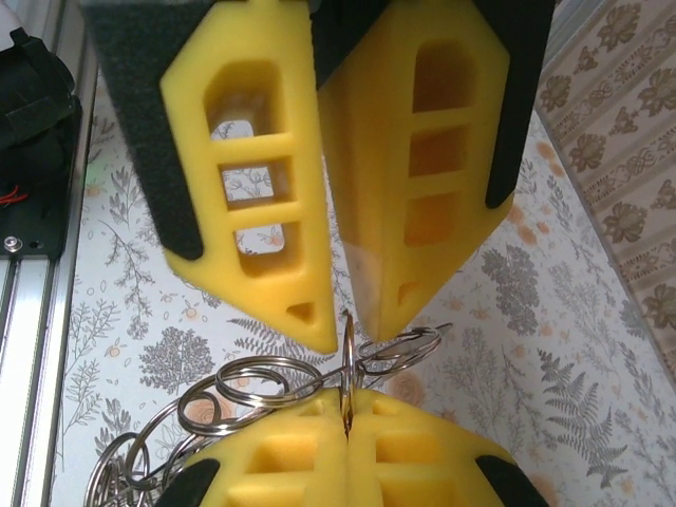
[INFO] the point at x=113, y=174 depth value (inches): 17.1
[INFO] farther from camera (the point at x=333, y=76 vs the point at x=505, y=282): point at x=505, y=282
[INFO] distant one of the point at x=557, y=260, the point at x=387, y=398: point at x=557, y=260
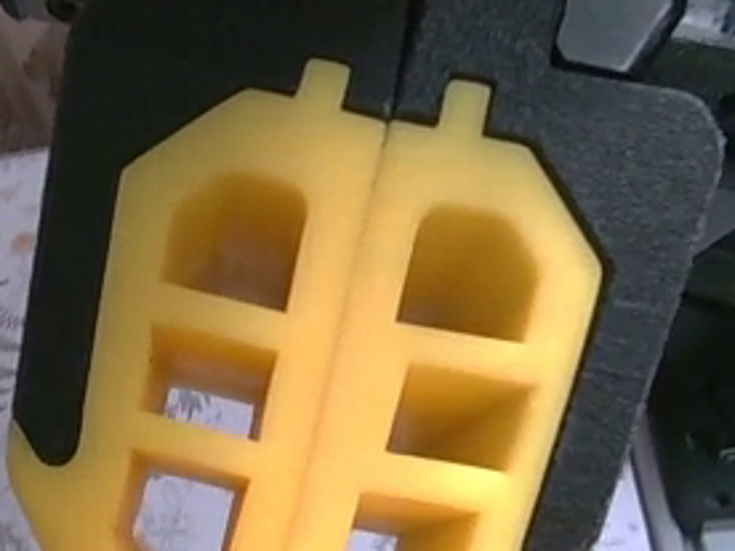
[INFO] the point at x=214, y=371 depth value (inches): 3.7
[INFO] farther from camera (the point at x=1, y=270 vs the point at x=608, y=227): point at x=1, y=270
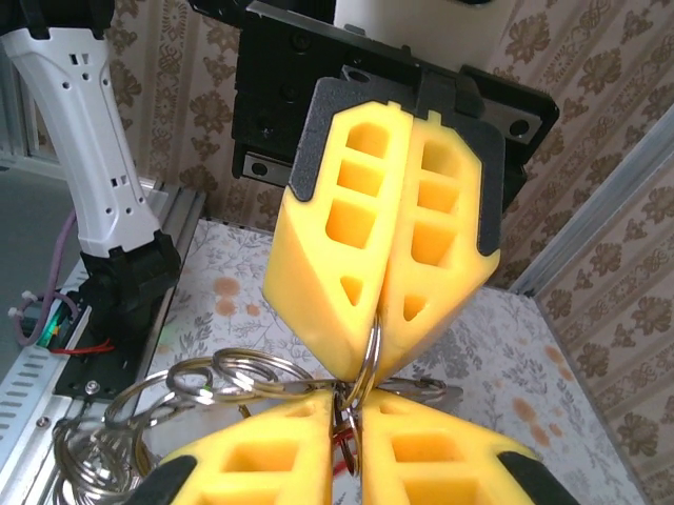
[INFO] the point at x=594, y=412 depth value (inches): 27.2
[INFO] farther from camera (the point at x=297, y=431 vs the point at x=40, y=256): point at x=40, y=256
